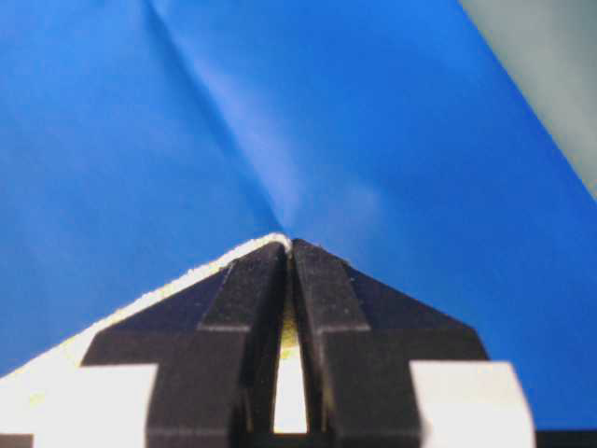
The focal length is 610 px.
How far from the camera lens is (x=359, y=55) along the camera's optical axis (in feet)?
0.969

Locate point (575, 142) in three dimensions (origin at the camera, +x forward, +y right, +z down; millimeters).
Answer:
(270, 125, -40)

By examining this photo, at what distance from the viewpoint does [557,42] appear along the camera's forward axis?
272 millimetres

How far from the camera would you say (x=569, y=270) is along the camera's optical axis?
259mm

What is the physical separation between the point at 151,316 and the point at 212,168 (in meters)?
0.195

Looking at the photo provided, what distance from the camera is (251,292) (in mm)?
105

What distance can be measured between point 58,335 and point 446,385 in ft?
0.740

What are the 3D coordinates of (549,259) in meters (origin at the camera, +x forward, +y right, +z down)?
(0.261, 0.110, 0.012)

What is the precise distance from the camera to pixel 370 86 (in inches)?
11.42

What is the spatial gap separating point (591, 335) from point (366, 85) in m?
0.149

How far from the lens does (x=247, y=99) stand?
29.1 centimetres

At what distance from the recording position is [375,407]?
0.071 metres

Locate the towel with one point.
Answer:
(159, 297)

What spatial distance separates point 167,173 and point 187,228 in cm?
2.9

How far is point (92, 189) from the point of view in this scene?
11.11 inches
